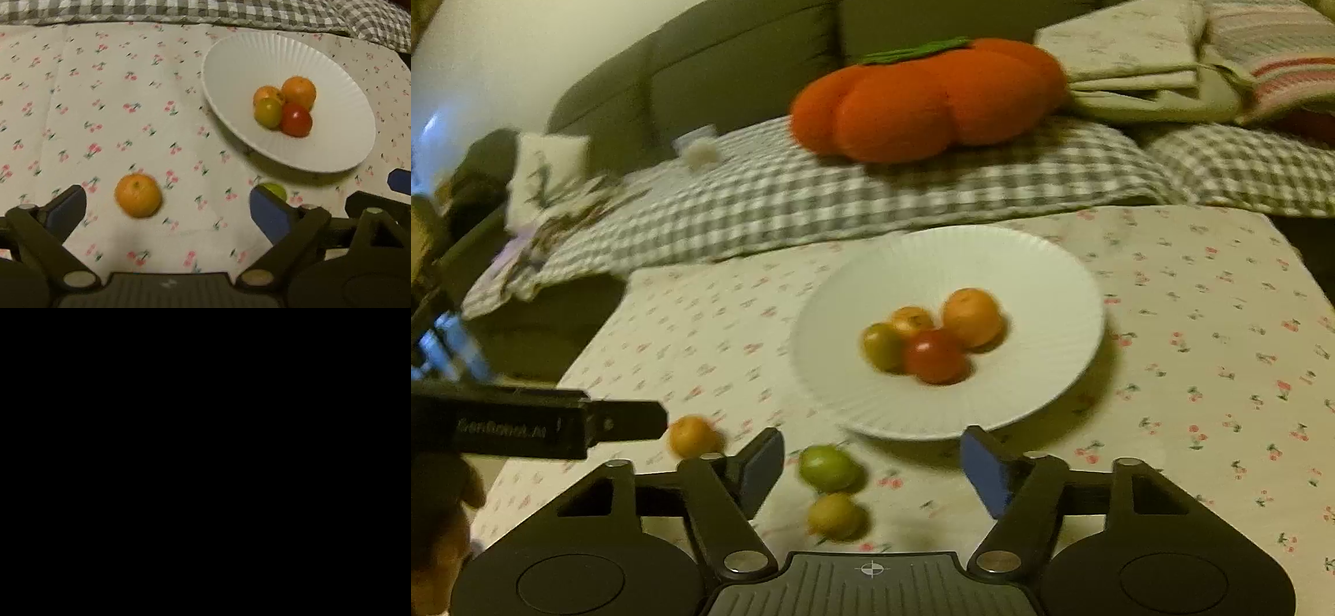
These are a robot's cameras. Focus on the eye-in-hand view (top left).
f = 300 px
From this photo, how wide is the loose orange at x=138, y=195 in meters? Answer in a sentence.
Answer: Measured across, the loose orange at x=138, y=195 comes to 0.036 metres.
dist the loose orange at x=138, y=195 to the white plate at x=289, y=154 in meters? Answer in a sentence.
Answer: The distance of the loose orange at x=138, y=195 from the white plate at x=289, y=154 is about 0.144 metres.
